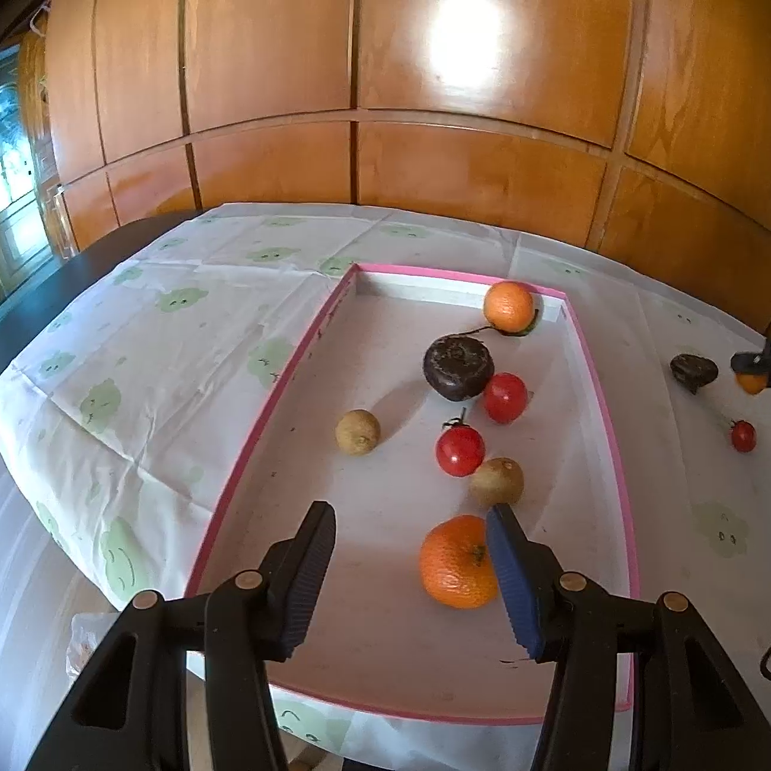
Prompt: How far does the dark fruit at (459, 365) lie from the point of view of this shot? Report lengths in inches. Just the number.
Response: 8.5

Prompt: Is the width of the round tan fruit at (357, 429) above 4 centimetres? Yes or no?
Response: no

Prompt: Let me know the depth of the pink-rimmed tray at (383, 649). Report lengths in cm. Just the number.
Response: 13.2

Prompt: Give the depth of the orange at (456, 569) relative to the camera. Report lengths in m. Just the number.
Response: 0.127

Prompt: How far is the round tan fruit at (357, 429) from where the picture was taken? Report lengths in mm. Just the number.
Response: 184

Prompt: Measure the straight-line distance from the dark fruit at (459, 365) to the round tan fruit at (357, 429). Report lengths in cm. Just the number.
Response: 7.4

